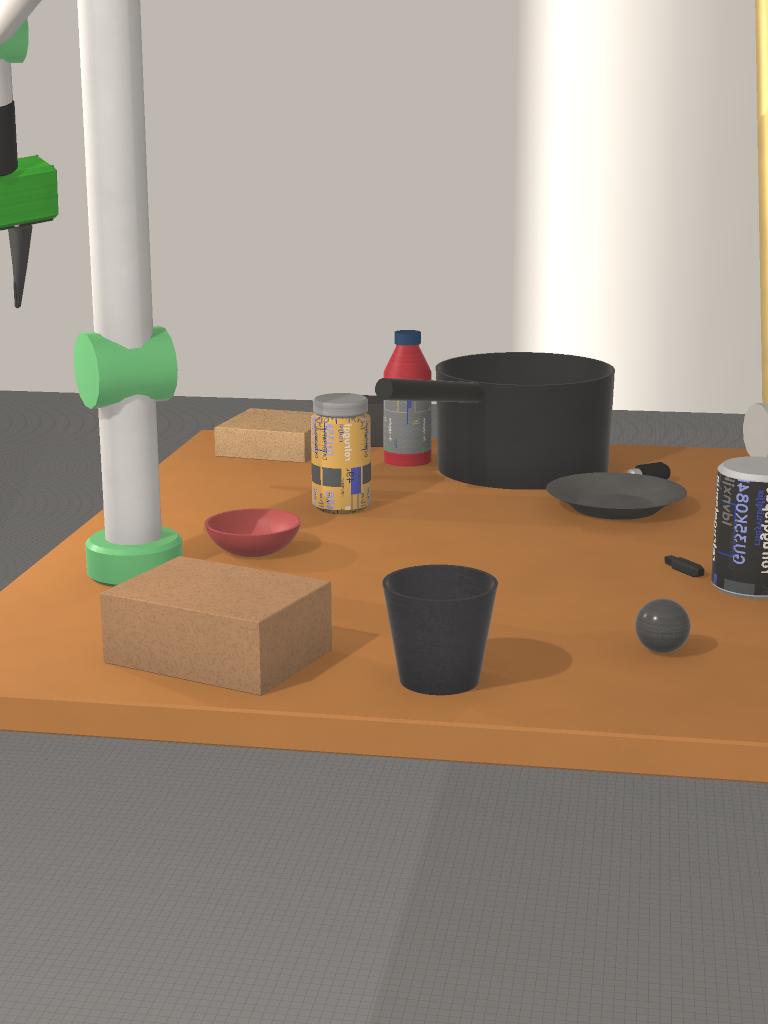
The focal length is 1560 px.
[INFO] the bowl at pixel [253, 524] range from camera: 5 ft
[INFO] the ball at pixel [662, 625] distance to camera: 4 ft
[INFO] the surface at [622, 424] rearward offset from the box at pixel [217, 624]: 15 ft
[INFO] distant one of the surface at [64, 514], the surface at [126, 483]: the surface at [64, 514]
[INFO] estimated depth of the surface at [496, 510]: 5 ft
